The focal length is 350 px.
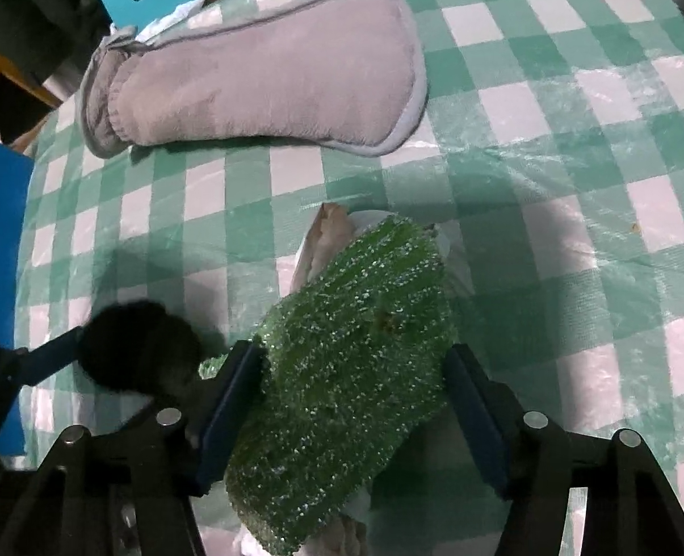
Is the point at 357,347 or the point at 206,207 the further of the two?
the point at 206,207

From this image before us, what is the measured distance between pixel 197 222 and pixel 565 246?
19.3 cm

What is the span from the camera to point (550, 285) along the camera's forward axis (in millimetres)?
131

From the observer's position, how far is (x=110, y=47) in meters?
0.148

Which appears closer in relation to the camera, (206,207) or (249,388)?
(249,388)

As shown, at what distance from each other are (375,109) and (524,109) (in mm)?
78

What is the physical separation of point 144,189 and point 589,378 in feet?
0.903

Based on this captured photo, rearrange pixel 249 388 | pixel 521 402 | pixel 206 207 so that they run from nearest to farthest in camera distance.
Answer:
pixel 249 388
pixel 521 402
pixel 206 207

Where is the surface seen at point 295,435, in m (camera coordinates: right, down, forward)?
(-0.014, 0.047, 0.097)

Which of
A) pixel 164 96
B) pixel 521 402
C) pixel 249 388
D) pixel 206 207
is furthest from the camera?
pixel 206 207

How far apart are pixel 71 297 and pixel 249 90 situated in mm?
199

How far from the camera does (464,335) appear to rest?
0.458 feet

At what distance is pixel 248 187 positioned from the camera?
0.185 meters

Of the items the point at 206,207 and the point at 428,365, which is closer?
the point at 428,365

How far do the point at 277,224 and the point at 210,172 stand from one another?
0.061m

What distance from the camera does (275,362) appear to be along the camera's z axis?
4.22 inches

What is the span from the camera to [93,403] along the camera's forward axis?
0.184 m

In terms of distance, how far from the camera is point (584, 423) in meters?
0.112

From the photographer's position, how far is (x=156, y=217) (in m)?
0.199

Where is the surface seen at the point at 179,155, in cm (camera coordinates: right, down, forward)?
(-10.8, -8.0, 20.4)

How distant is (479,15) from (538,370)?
20.1cm

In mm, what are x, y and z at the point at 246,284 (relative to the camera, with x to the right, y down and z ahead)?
(-49, 4, 175)

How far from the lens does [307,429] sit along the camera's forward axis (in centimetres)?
9.8
